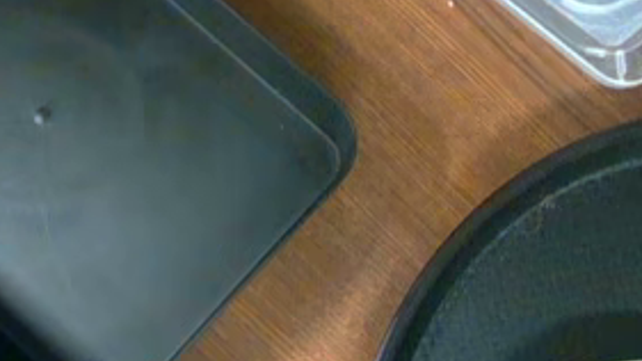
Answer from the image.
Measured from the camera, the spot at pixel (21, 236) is thirty-seven centimetres away.
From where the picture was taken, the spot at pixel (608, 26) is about thirty-six centimetres away.
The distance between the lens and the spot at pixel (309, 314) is thirty-five centimetres.
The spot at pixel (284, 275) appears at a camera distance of thirty-six centimetres.
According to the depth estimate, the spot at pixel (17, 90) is thirty-eight centimetres from the camera.
